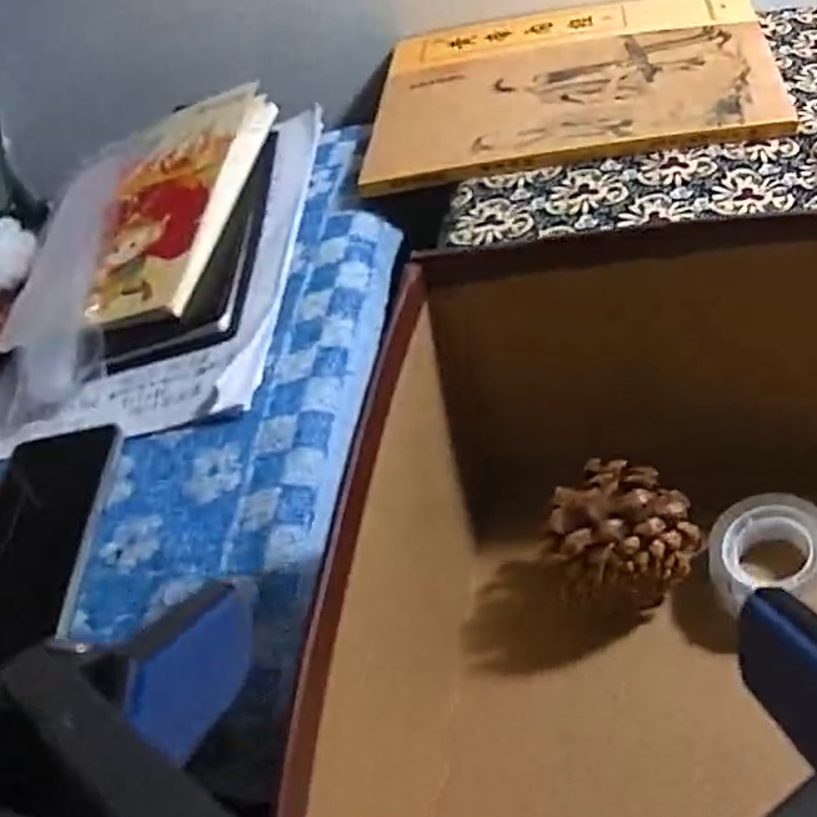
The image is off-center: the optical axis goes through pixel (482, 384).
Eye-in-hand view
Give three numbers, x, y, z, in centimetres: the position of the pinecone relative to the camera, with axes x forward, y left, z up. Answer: (27.0, -3.5, -4.9)
